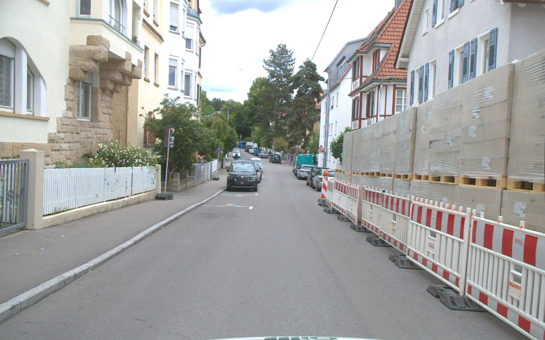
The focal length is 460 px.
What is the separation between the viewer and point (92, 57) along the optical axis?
1456 cm

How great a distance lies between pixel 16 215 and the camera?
8871 millimetres

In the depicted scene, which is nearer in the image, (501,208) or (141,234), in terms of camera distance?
(501,208)

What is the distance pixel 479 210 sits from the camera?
535 centimetres

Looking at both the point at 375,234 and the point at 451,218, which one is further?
the point at 375,234

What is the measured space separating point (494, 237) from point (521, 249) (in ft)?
1.68

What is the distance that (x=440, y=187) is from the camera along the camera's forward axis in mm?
7067

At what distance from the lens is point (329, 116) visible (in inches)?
2081

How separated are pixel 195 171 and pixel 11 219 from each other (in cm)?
1818

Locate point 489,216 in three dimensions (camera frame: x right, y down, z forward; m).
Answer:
(2.53, 0.56, 5.47)

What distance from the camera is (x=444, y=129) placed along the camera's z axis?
697 centimetres

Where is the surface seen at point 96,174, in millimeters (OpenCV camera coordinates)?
(-4760, 184, 12091)

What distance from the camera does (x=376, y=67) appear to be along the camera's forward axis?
106 feet

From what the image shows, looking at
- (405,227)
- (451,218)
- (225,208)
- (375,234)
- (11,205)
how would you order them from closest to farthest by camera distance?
1. (451,218)
2. (405,227)
3. (11,205)
4. (375,234)
5. (225,208)

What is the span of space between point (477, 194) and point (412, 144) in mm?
3157

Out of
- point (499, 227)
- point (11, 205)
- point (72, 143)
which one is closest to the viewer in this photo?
point (499, 227)

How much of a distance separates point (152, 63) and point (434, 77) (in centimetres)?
1424

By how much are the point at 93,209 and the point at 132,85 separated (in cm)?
1166

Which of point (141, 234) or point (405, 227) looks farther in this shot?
point (141, 234)

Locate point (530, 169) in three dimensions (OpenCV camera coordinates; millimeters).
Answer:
(2603, 26, 4704)

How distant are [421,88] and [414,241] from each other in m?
15.4

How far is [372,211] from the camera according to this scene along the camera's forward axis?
35.7 feet

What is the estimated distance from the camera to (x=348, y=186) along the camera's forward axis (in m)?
14.3
